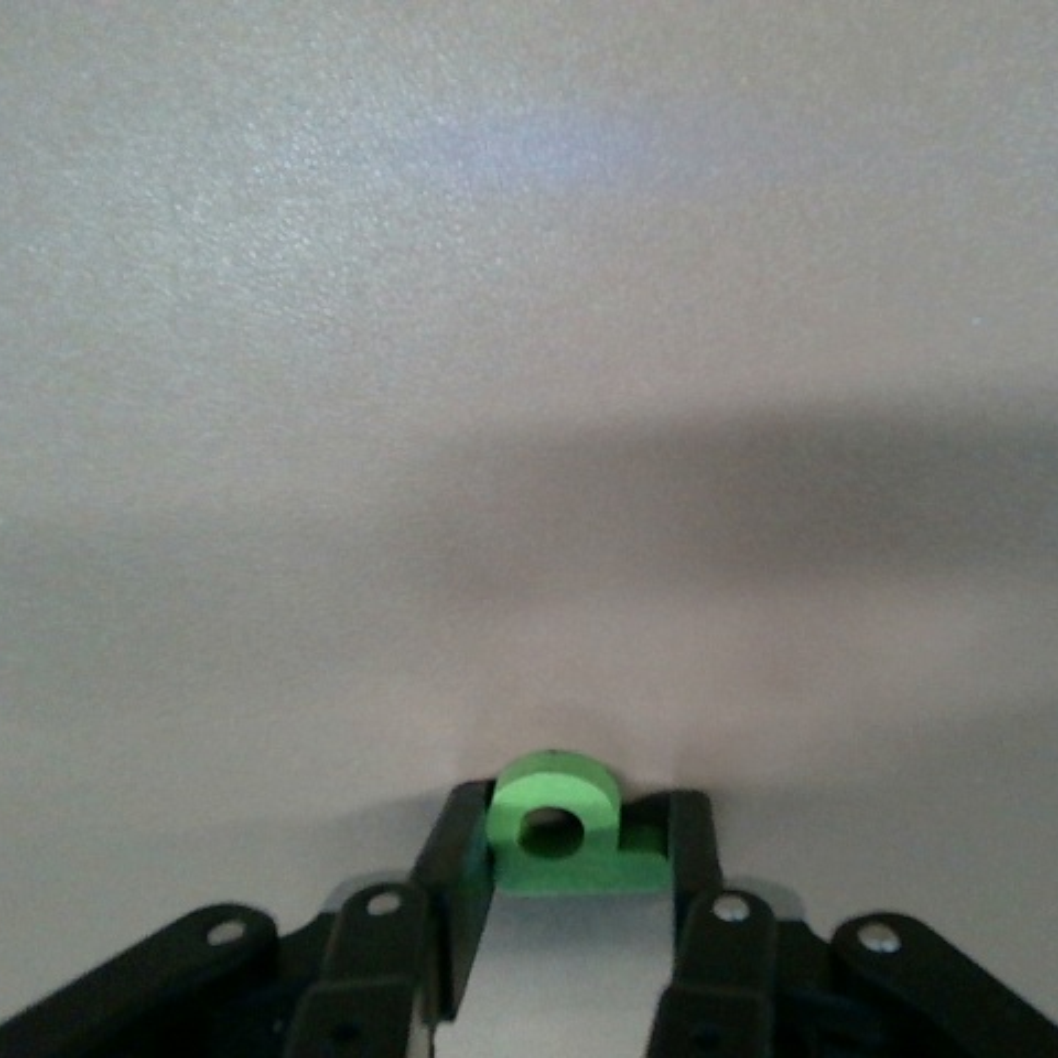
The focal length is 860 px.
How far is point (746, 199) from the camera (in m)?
0.133
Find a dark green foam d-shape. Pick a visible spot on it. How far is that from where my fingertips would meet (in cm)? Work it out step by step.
Where the fingertips would meet: at (584, 843), depth ≈ 16.4 cm
Dark green foam d-shape: at (558, 838), depth ≈ 15.4 cm
Forward = object depth - fingertip depth = 15.4 - 16.4 = -1.0 cm
Right of the fingertips ≈ -0.4 cm
Down from the fingertips ≈ -0.4 cm
Straight-line distance = sqrt(forward^2 + right^2 + down^2) = sqrt((-1.0)^2 + (-0.4)^2 + (-0.4)^2) = 1.1 cm
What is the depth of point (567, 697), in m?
0.152
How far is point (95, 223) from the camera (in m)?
0.136
